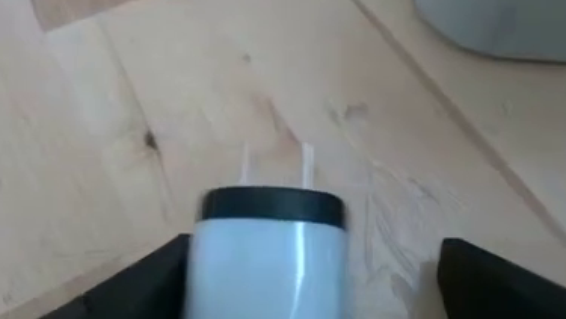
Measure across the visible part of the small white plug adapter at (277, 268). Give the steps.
Physical span ≈ 2.7 cm
Opposite edges: (189, 262), (347, 274)
Span in pixels = √((347 − 189)² + (274 − 262)²) = 158 px
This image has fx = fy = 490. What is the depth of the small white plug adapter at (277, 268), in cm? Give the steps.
Depth = focal length × physical span / span in pixels = 490 × 2.7 / 158 = 8.4 cm
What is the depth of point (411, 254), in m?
0.114
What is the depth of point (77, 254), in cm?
11.0
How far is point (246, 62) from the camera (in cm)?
13.8
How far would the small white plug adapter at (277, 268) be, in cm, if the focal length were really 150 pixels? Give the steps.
Depth = focal length × physical span / span in pixels = 150 × 2.7 / 158 = 2.6 cm
